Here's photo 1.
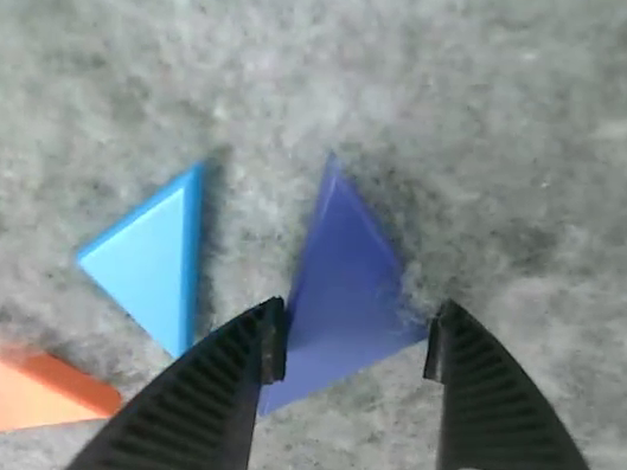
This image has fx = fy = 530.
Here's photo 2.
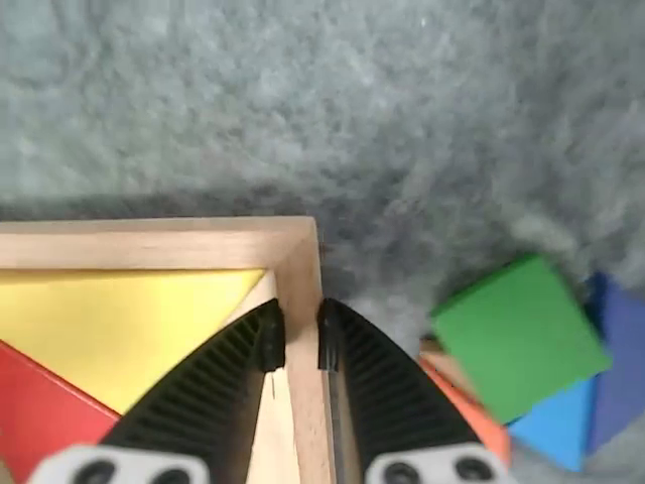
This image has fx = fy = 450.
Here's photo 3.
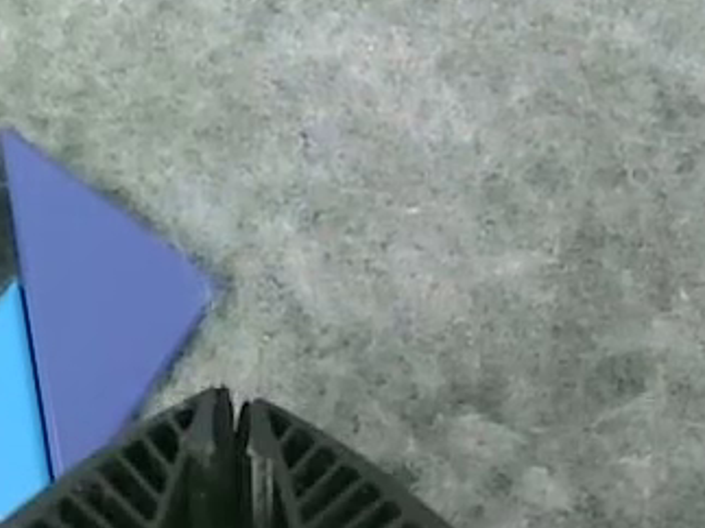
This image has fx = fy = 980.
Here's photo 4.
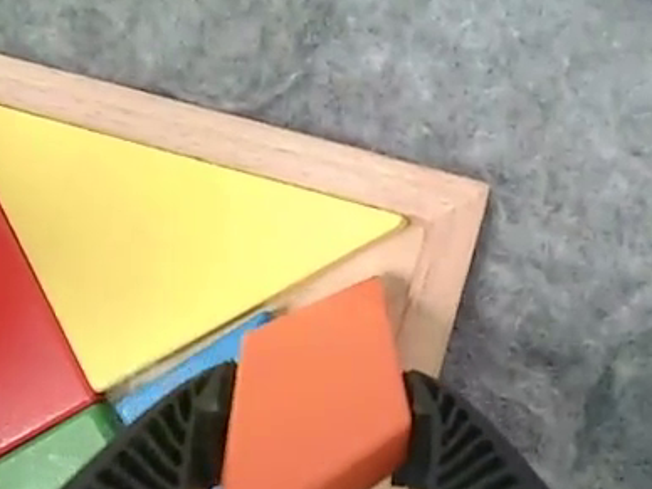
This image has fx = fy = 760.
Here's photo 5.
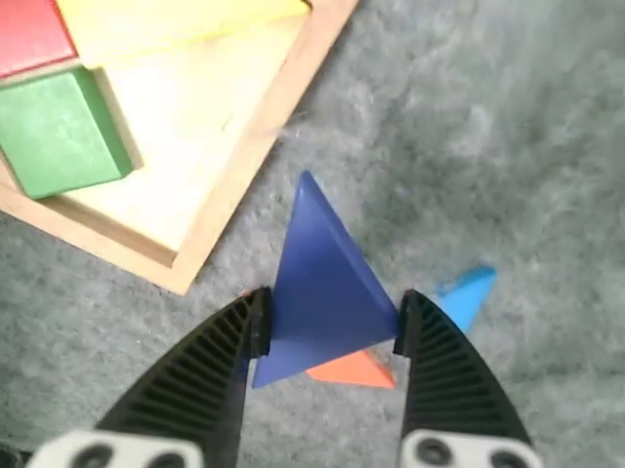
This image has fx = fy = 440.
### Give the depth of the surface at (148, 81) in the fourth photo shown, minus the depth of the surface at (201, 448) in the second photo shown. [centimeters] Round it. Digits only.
9

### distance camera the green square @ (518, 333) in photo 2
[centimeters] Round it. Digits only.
12

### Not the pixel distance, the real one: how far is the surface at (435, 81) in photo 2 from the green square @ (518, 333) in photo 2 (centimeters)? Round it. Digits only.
7

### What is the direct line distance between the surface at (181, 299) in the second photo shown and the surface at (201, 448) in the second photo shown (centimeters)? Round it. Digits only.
6

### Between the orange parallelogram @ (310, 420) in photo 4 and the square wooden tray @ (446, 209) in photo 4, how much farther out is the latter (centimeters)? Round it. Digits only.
3

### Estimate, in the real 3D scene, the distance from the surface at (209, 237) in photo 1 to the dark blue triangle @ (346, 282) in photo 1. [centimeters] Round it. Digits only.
3

